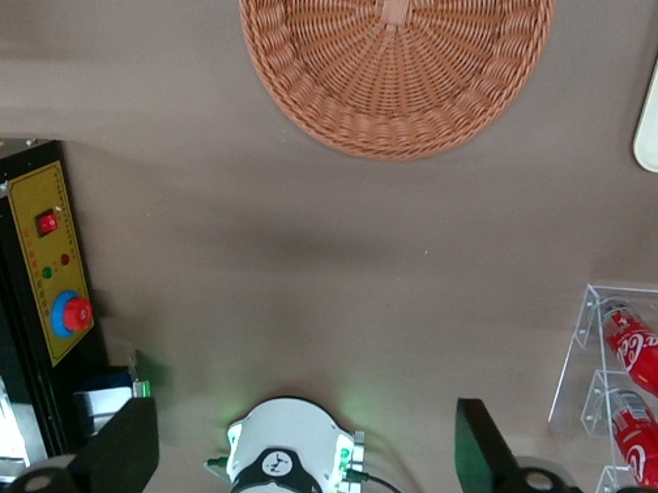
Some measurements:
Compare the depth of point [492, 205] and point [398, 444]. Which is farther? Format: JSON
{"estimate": "point [398, 444]"}
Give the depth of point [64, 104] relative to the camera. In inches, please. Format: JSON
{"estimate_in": 23.6}
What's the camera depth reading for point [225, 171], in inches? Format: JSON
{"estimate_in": 24.0}
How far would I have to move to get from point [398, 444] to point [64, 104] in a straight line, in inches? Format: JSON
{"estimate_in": 25.2}
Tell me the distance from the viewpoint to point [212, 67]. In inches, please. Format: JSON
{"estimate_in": 22.1}
